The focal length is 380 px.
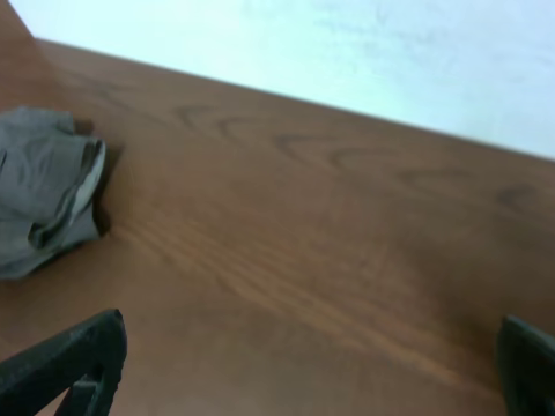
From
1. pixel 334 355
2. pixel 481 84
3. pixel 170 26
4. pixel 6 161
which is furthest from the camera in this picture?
pixel 170 26

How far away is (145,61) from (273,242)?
20.55 inches

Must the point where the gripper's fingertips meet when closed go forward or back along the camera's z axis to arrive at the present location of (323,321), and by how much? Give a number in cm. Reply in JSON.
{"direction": "forward", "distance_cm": 31.5}

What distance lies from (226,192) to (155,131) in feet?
0.65

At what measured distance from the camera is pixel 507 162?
49.7 cm

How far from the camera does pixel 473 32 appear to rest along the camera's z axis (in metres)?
0.42

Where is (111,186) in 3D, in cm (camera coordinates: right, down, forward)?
(-24.7, -3.2, 58.4)

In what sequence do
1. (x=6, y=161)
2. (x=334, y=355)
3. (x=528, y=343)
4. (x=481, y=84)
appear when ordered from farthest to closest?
(x=6, y=161), (x=481, y=84), (x=334, y=355), (x=528, y=343)

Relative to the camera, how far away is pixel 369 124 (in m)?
0.58

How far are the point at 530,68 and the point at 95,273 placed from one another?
590 millimetres

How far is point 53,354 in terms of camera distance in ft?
0.24

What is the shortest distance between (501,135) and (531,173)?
0.220 feet

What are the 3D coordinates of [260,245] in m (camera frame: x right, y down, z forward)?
(-0.020, 0.048, 0.480)

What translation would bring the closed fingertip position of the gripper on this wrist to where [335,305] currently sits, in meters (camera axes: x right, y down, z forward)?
(0.058, 0.076, 0.324)

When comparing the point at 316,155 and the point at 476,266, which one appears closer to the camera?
the point at 476,266

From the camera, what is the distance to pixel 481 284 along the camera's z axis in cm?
40.4

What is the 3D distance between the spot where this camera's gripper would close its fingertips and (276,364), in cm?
32.3

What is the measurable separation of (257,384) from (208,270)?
0.15 metres

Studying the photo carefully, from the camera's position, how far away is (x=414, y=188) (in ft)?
1.63

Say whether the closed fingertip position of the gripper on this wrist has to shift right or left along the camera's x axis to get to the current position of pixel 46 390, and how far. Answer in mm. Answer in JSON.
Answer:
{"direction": "left", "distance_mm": 50}

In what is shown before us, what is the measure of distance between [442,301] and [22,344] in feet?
1.57

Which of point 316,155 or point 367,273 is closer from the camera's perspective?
point 367,273

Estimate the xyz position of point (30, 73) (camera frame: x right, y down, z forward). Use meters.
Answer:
(-0.511, -0.280, 0.820)

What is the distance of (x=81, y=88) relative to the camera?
29.81 inches

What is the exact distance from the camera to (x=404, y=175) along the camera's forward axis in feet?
1.68

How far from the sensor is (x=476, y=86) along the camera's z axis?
466 millimetres

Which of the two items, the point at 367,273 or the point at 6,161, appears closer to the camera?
the point at 367,273
